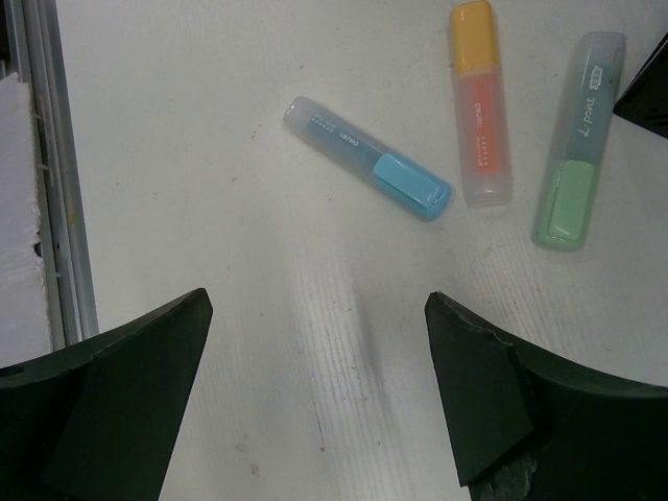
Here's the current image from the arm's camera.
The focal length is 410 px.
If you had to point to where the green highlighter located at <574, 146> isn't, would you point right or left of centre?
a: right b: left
b
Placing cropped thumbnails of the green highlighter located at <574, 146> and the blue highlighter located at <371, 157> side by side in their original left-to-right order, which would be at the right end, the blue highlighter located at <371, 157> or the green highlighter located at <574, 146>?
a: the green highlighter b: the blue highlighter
a
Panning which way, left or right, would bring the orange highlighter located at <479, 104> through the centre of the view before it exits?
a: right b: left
a
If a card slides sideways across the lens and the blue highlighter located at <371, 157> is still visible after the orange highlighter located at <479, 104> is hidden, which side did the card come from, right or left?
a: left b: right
b
